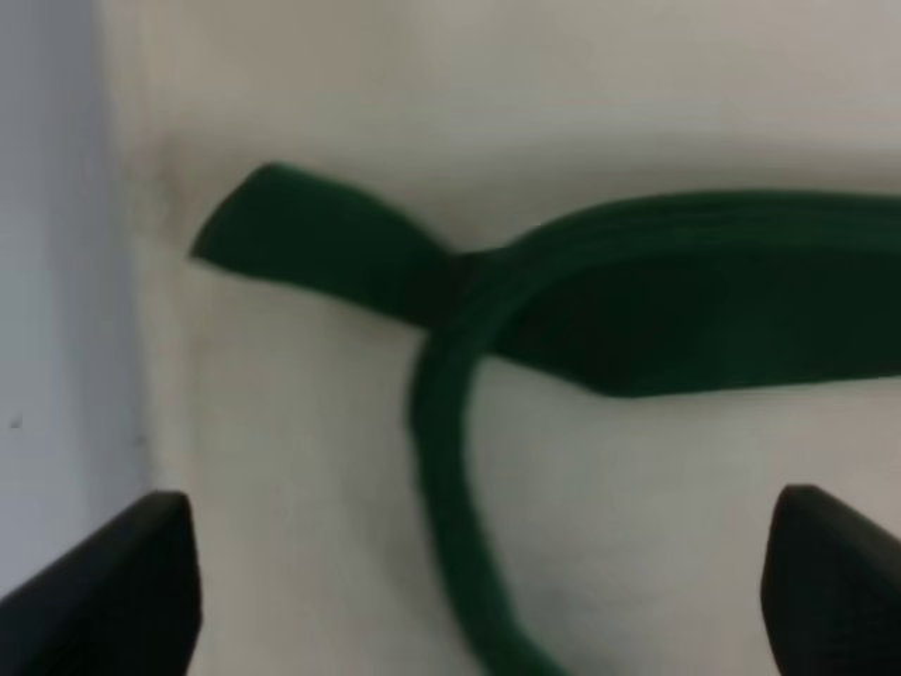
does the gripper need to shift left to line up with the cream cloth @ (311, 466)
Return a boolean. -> true
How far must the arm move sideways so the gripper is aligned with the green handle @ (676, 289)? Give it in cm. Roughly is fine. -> right 6 centimetres
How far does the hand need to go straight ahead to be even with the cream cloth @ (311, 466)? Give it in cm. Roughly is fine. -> 12 centimetres
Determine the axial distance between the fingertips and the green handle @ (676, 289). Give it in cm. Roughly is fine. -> 12 centimetres
